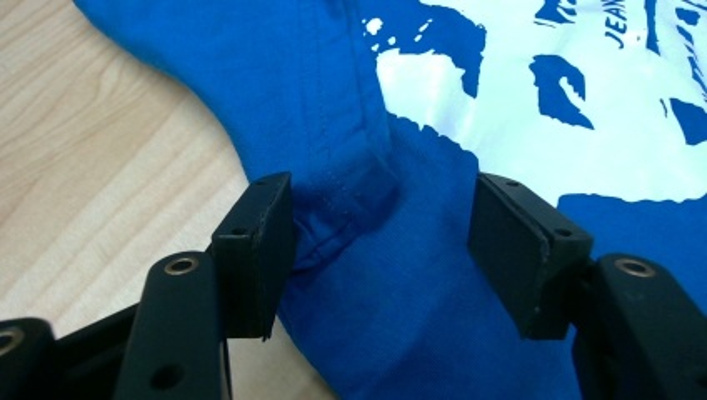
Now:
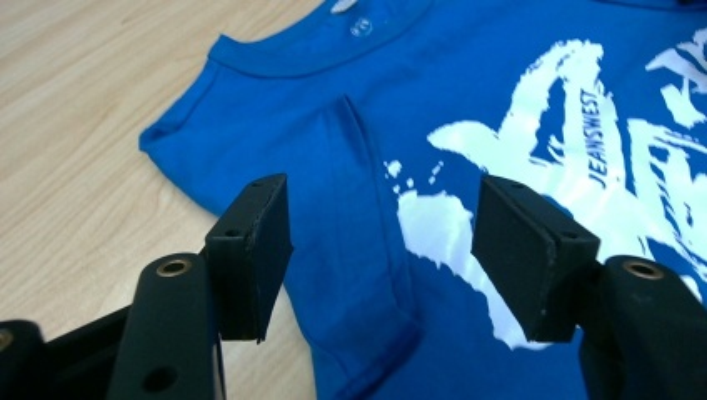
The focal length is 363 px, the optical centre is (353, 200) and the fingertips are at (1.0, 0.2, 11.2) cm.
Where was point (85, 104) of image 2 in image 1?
out of view
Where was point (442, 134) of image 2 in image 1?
out of view
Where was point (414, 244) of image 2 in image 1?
[394, 104]
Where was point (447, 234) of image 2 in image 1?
[431, 95]
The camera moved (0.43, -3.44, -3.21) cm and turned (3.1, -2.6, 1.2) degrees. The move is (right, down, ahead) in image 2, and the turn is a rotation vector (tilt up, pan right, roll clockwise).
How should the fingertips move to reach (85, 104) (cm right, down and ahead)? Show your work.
Match in image 1: out of view, so can't triangulate
Depth ≈ 21.2 cm
Right of the camera ≈ -15.8 cm
Down from the camera ≈ -5.7 cm
Offset = (right, down, depth) - fingertips = (-15.8, -5.7, 21.2) - (1.0, 0.2, 11.2) = (-16.8, -5.9, 10.0) cm
Between the fingers? no
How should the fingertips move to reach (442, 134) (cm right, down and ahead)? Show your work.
Match in image 1: out of view, so can't triangulate
Depth ≈ 17.4 cm
Right of the camera = (x - centre x) × depth / focal length = (442 - 353) × 17.4 / 363 = 4.3 cm
Down from the camera = (y - centre y) × depth / focal length = (134 - 200) × 17.4 / 363 = -3.2 cm
Offset = (right, down, depth) - fingertips = (4.3, -3.2, 17.4) - (1.0, 0.2, 11.2) = (3.3, -3.4, 6.2) cm
Between the fingers? no
